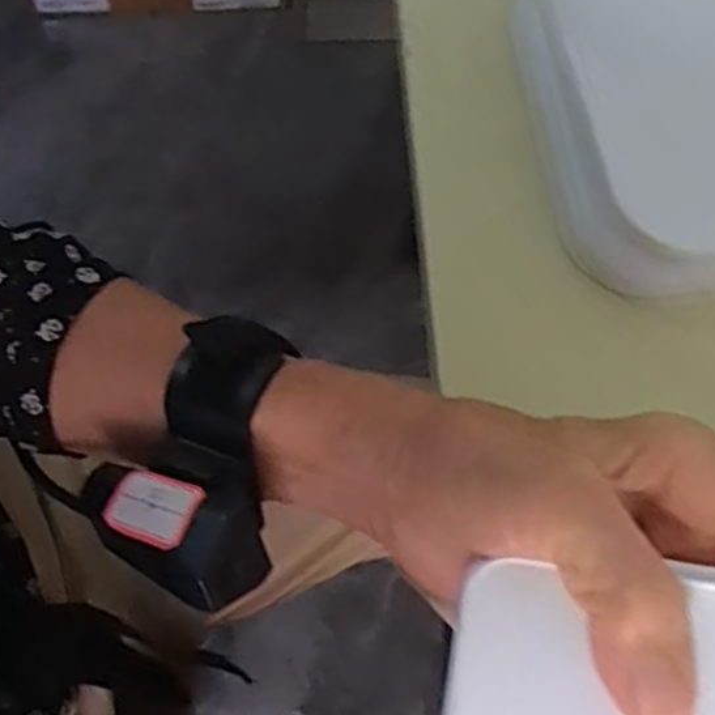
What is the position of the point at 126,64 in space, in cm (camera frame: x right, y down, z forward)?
(-33.2, -41.9, 123.2)

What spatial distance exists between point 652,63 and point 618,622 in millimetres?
206

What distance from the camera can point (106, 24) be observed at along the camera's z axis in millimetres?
1284

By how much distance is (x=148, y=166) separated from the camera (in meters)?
1.187

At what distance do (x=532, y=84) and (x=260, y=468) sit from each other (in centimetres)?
17.9

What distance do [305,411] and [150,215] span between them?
0.963 meters

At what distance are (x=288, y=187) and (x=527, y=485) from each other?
0.963 metres

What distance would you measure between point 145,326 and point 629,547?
0.193 m

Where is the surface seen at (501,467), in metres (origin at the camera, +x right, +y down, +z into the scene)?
(0.038, 0.029, 0.248)

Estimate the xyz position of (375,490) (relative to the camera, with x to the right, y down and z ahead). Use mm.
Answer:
(5, 41, 288)

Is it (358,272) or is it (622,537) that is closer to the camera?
(622,537)

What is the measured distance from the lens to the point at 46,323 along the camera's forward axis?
338mm

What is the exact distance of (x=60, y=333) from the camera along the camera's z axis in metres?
0.336

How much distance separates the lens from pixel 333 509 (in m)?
0.315

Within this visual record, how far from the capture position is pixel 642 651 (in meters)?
0.226

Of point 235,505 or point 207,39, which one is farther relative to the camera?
point 207,39

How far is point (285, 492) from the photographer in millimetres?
318

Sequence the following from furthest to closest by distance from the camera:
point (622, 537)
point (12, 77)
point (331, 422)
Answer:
point (12, 77) → point (331, 422) → point (622, 537)

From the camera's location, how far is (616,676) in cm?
22.7

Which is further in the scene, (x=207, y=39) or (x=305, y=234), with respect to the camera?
(x=207, y=39)

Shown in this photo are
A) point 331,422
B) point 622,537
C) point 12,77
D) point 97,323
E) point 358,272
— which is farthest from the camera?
point 12,77

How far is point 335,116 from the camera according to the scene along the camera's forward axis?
1.155 m
